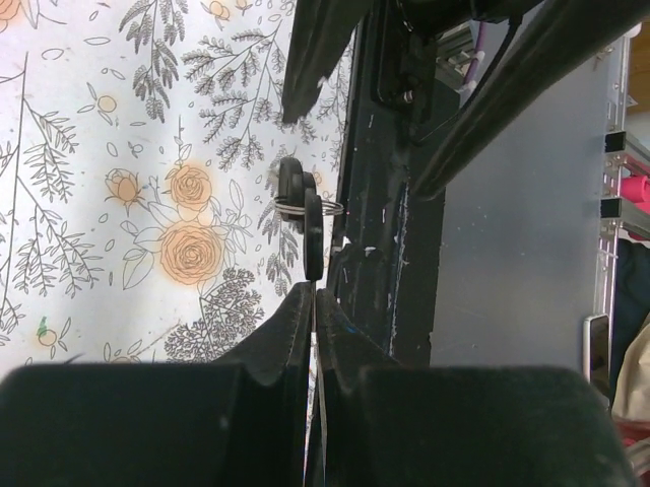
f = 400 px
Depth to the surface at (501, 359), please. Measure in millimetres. 456
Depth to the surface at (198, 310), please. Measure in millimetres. 254
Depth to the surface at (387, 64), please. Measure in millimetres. 342
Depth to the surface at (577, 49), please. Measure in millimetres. 70
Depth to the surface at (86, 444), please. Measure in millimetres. 31
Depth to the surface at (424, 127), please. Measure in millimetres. 375
